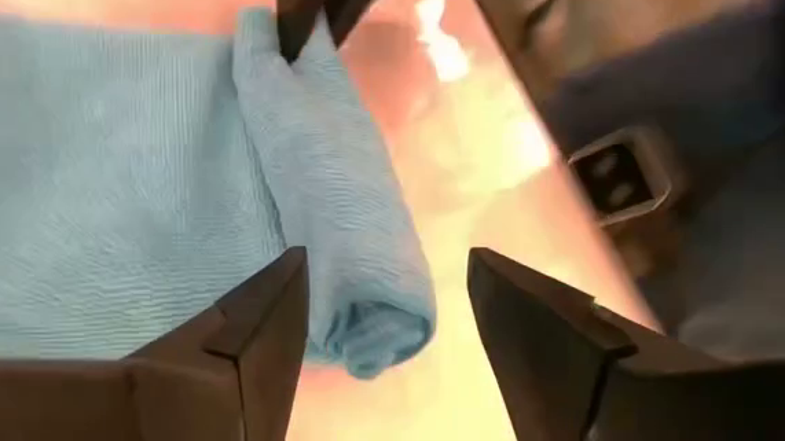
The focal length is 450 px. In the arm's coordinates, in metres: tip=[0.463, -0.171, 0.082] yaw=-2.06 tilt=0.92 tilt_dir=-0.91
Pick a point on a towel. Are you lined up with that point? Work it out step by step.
Towel: pixel (132, 158)
Where the gripper would land, going straight down: (329, 305)
Error right in the image ≈ -0.064 m
Error up in the image ≈ 0.055 m
Image right, in the arm's axes = (cos(yaw), sin(yaw)) = (cos(-2.06), sin(-2.06)) = (-0.470, -0.883)
Image up, in the arm's axes = (-sin(yaw), cos(yaw)) = (0.883, -0.470)
Move = error right × image right + error up × image up = -0.064 × (-0.470, -0.883) + 0.055 × (0.883, -0.470) = (0.079, 0.031) m
New position = tip + move = (0.463, -0.171) + (0.079, 0.031) = (0.542, -0.140) m
Distance to move = √(0.079² + 0.031²) = 0.085 m
Lined up (within 0.02 m)? 0.085 ≥ 0.02, so no
